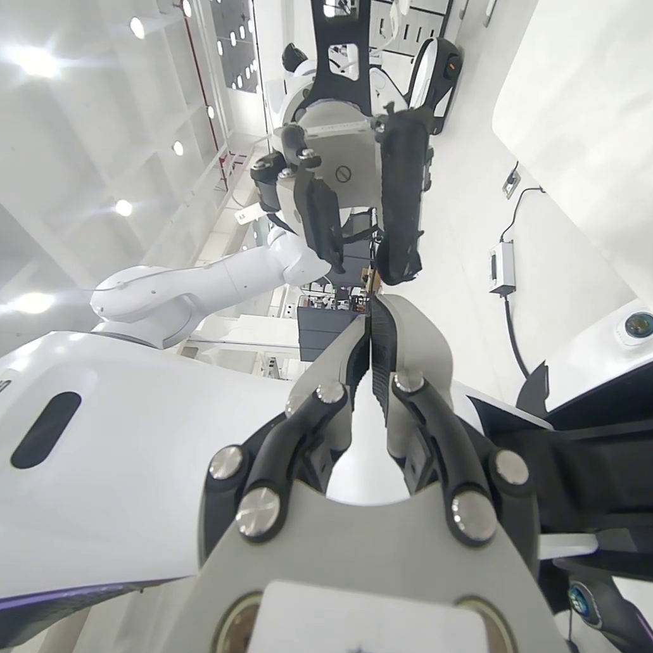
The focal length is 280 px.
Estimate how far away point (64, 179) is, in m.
3.776
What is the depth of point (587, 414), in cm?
61.6
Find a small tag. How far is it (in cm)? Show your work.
Position in the image: (306, 626)
Edges: (255, 624), (484, 624)
Apparent span = 484 - 255 = 229 px
Physical span: about 3.7 cm
Distance = focal length * physical span / apparent span = 280 * 3.7 / 229 = 4.5 cm
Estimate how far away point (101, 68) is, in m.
4.054
